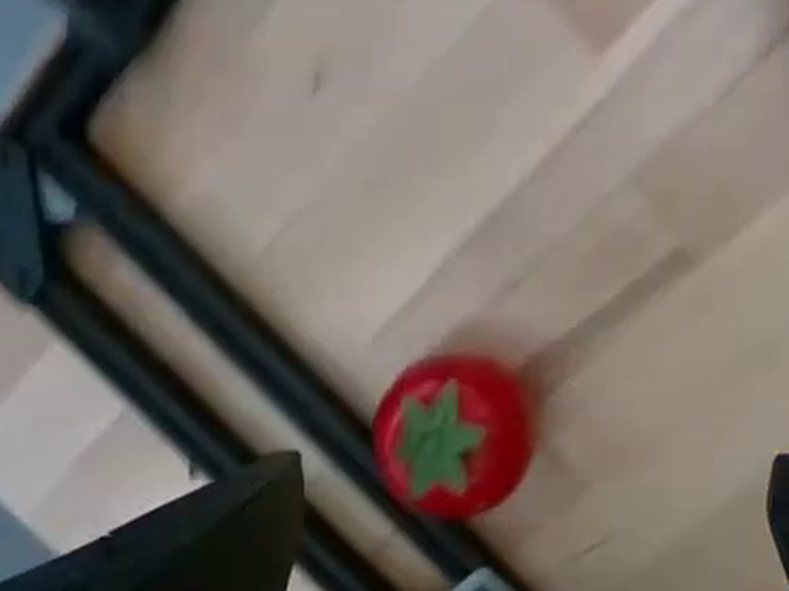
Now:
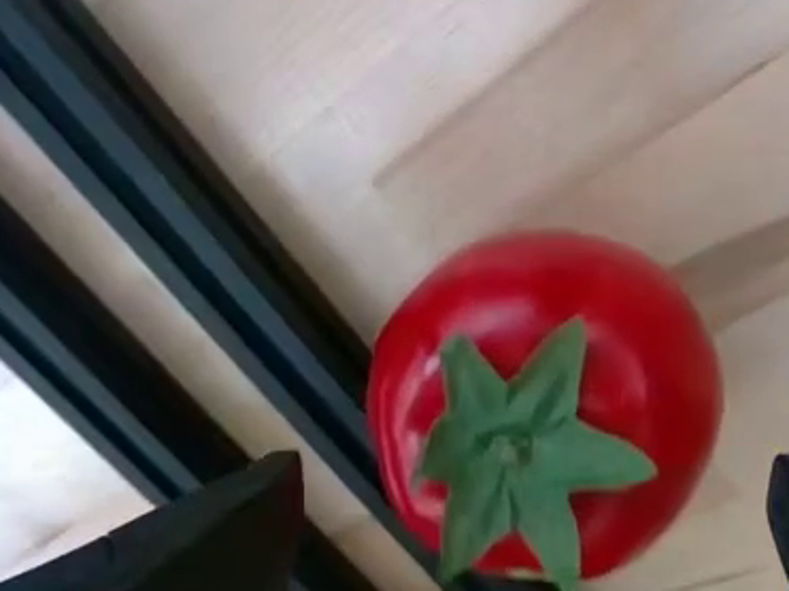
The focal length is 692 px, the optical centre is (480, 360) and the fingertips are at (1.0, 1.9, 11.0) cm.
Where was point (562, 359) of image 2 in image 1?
[449, 397]
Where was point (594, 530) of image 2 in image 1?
[474, 473]
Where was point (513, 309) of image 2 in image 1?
[431, 383]
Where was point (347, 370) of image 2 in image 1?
[363, 435]
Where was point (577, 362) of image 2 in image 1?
[455, 398]
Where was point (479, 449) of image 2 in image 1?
[421, 442]
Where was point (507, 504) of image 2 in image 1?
[435, 465]
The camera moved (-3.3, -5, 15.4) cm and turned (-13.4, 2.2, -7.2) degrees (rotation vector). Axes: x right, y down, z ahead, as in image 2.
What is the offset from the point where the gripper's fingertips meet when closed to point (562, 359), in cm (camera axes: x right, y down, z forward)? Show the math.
Match in image 1: (449, 397)
Lens distortion: small
Corrected for the turn = (449, 397) rotated by (13.4, -2.2, 7.2) degrees = (427, 228)
Disparity in x = 427 - 562 = -135 px
Pixels from centre = 427 - 480 = -53 px
Depth = (focal length × move right - pixels from centre × move ahead) / disparity = (692 × (-3.3) - (-53) × 15.4) / (-135) = (-2283.6 - (-816.2)) / (-135) = -1467.4 / (-135) = 10.9 cm
Right of the camera = (x - centre x) × depth / focal length = (562 - 480) × 10.9 / 692 = 1.3 cm
Down from the camera = (y - centre y) × depth / focal length = (359 - 360) × 10.9 / 692 = 0.0 cm
Offset = (right, down, depth) - fingertips = (1.3, 0.0, 10.9) - (1.0, 1.9, 11.0) = (0.3, -1.9, -0.1) cm
Between the fingers? no
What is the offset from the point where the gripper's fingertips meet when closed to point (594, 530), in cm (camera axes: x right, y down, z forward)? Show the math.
Match in image 1: (474, 473)
Lens distortion: small
Corrected for the turn = (474, 473) rotated by (13.4, -2.2, 7.2) degrees = (444, 307)
Disparity in y = 307 - 530 = -223 px
Pixels from centre = 307 - 360 = -53 px
Depth = (focal length × move down - pixels from centre × move ahead) / disparity = (692 × (-5) - (-53) × 15.4) / (-223) = (-3460 - (-816.2)) / (-223) = -2643.8 / (-223) = 11.9 cm
Right of the camera = (x - centre x) × depth / focal length = (594 - 480) × 11.9 / 692 = 2.0 cm
Down from the camera = (y - centre y) × depth / focal length = (530 - 360) × 11.9 / 692 = 2.9 cm
Offset = (right, down, depth) - fingertips = (2.0, 2.9, 11.9) - (1.0, 1.9, 11.0) = (1.0, 1.0, 0.9) cm
Between the fingers? maybe
